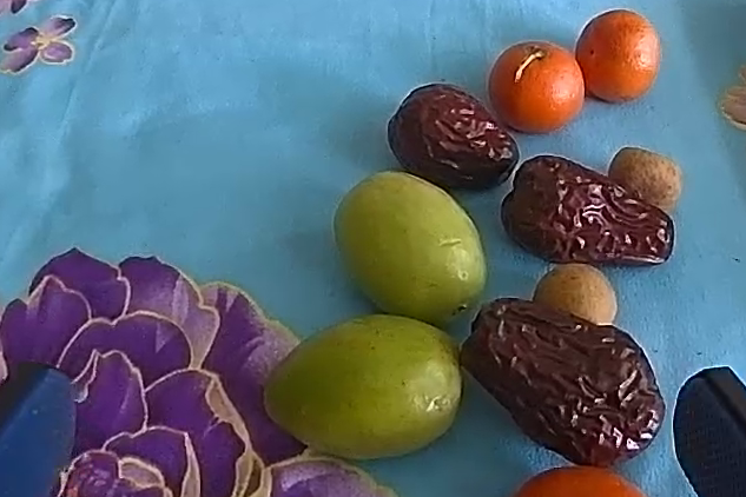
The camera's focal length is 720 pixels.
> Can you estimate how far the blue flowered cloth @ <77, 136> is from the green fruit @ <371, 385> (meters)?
0.174 meters
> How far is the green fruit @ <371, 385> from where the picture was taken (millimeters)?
173 millimeters
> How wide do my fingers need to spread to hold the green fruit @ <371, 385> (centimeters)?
5.1 centimeters
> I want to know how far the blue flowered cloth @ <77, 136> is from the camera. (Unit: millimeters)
280 millimeters
